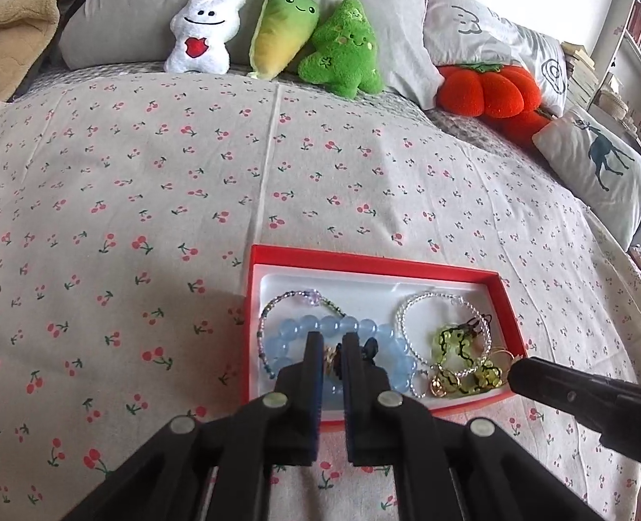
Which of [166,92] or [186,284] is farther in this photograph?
[166,92]

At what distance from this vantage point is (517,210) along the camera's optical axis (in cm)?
37.6

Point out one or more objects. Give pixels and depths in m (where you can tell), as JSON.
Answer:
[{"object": "blue bead bracelet", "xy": [336, 325]}, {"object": "clear bead bracelet", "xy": [407, 307]}, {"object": "bed", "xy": [102, 204], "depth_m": 0.203}, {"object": "red box", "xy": [268, 258], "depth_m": 0.163}]

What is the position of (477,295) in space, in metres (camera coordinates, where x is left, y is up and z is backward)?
(-0.116, -0.026, -0.199)

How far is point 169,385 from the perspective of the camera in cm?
14.4

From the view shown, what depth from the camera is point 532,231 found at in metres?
0.367

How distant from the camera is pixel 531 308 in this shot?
26.6 cm

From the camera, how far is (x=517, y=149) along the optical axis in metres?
0.634

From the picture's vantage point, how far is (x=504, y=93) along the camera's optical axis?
554 mm

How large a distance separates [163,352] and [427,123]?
586 millimetres

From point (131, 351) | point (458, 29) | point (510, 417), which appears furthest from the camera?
point (458, 29)

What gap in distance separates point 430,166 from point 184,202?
0.287m

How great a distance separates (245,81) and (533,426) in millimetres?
499

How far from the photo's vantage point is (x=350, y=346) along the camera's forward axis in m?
0.111

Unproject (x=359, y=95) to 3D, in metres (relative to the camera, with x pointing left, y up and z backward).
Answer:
(-0.074, 0.324, -0.523)

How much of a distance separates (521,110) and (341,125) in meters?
0.627

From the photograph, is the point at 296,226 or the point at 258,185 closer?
the point at 296,226

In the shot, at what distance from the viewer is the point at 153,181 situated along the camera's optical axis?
240 millimetres
